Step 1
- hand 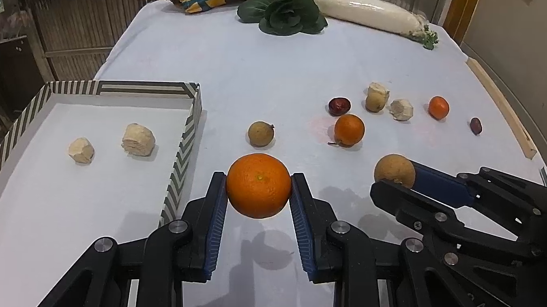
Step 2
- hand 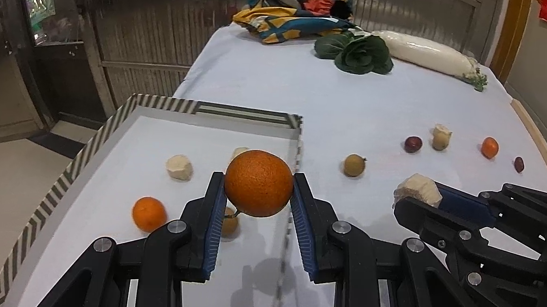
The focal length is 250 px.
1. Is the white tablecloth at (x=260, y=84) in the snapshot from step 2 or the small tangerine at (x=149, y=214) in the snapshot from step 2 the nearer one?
The small tangerine, it seems.
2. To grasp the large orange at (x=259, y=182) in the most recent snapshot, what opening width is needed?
Something like 3.0 cm.
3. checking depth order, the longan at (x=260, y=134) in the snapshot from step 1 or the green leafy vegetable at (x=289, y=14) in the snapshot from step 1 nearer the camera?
The longan sits closer.
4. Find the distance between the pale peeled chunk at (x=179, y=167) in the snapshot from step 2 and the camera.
It's roughly 23.8 cm from the lens.
